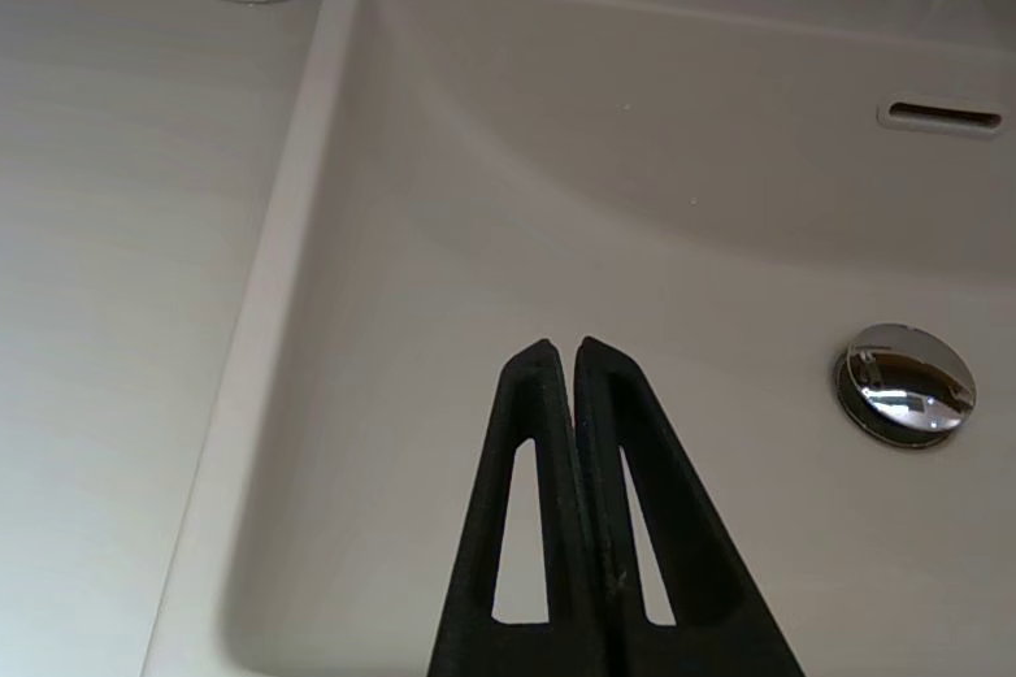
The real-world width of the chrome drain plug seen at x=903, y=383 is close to 6.6 cm.
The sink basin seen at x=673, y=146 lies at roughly 43.3 cm from the camera.
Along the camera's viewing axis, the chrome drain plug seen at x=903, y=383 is 42.9 cm out.
